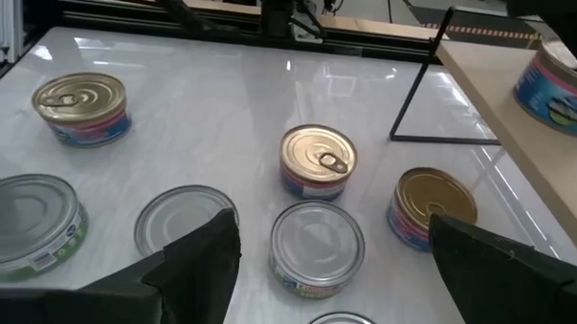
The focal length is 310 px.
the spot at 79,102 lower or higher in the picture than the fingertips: higher
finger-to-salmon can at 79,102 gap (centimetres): 36.3
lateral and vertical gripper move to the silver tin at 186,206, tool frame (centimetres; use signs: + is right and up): (-12.5, -7.4)
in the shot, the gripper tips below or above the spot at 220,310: above
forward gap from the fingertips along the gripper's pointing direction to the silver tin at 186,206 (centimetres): 15.7
